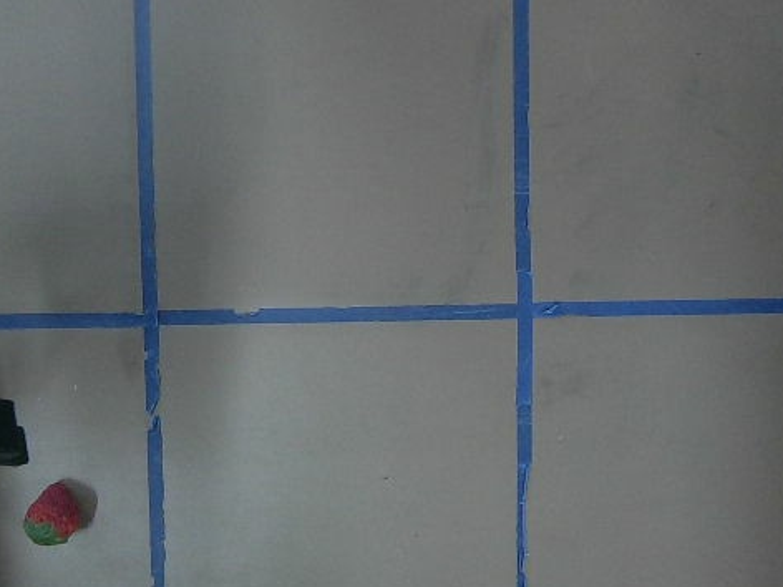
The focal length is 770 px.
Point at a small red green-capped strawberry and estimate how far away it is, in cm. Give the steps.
Pixel: (53, 516)
Endpoints: (37, 500), (71, 534)
Size in the image = sqrt((71 - 37)**2 + (534 - 500)**2) = 48 px
Actual size ~ 3.0 cm
Depth = focal length * actual size / size in the image = 770 * 3.0 / 48 = 48.1 cm
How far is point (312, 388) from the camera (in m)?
0.506
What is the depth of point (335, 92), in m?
0.493
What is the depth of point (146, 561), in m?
0.512
